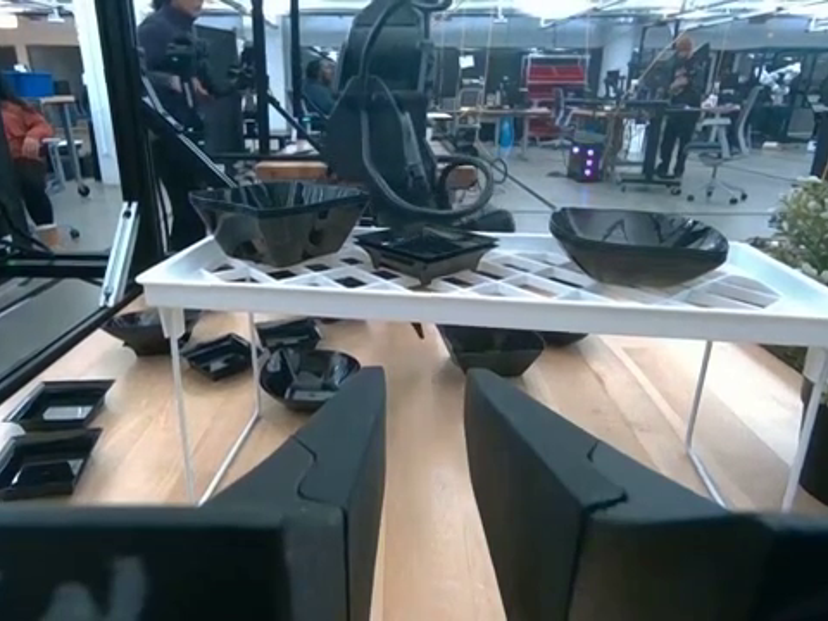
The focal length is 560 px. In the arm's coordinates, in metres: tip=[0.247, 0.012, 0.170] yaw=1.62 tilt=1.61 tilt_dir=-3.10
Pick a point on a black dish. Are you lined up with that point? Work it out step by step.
Black dish: pixel (639, 249)
Where the gripper would land if it went straight down: below the image
Offset right in the image ≈ 0.119 m
Offset up in the image ≈ 0.173 m
Image right, in the arm's axes = (cos(yaw), sin(yaw)) = (cos(1.62), sin(1.62)) = (-0.049, 0.999)
Image up, in the arm's axes = (-sin(yaw), cos(yaw)) = (-0.999, -0.049)
Move = offset right × image right + offset up × image up = 0.119 × (-0.049, 0.999) + 0.173 × (-0.999, -0.049) = (-0.179, 0.110) m
New position = tip + move = (0.247, 0.012) + (-0.179, 0.110) = (0.068, 0.122) m
Length of the move = √((-0.179)² + 0.110²) = 0.210 m
Lined up (within 0.02 m)? 0.210 ≥ 0.02, so no
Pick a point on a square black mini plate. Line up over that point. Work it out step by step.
Square black mini plate: pixel (37, 468)
Where the gripper would land if it went straight down: below the image
Offset right in the image ≈ -0.236 m
Offset up in the image ≈ 0.223 m
Image right, in the arm's axes = (cos(yaw), sin(yaw)) = (cos(1.62), sin(1.62)) = (-0.049, 0.999)
Image up, in the arm's axes = (-sin(yaw), cos(yaw)) = (-0.999, -0.049)
Move = offset right × image right + offset up × image up = -0.236 × (-0.049, 0.999) + 0.223 × (-0.999, -0.049) = (-0.211, -0.247) m
New position = tip + move = (0.247, 0.012) + (-0.211, -0.247) = (0.036, -0.235) m
Length of the move = √((-0.211)² + (-0.247)²) = 0.325 m
Lined up before moving (within 0.02 m)? 0.325 ≥ 0.02, so no
